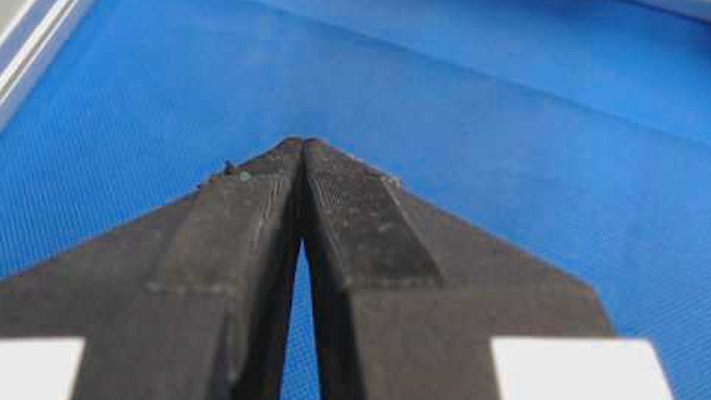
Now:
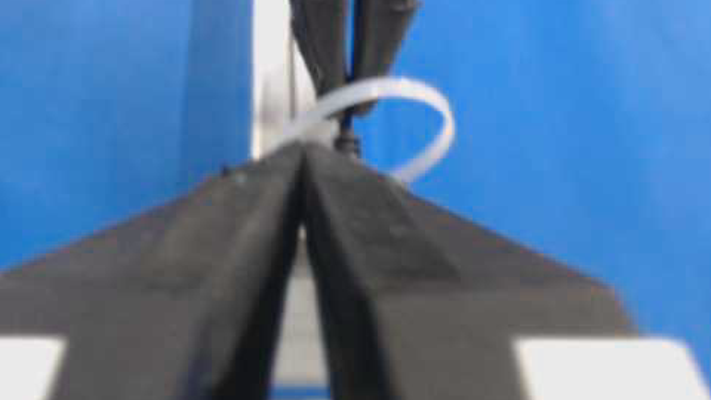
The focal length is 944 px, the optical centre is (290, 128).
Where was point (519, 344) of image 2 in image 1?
on the gripper
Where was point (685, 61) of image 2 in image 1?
out of view
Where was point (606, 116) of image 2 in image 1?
out of view
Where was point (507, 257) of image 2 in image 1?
on the gripper
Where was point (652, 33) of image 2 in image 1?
out of view
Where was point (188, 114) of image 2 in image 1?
out of view
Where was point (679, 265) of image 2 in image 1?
out of view
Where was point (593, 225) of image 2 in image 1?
out of view
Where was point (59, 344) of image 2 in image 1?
on the gripper
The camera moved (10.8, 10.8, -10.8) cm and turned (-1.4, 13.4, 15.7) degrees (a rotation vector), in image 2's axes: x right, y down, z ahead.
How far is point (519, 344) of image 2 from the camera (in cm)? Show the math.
Same point in image 1: it moves with the camera, so can't triangulate
Depth by eye ≈ 6.8 cm
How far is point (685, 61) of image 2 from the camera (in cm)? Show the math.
Same point in image 1: out of view, so can't triangulate
Depth by eye ≈ 33.9 cm
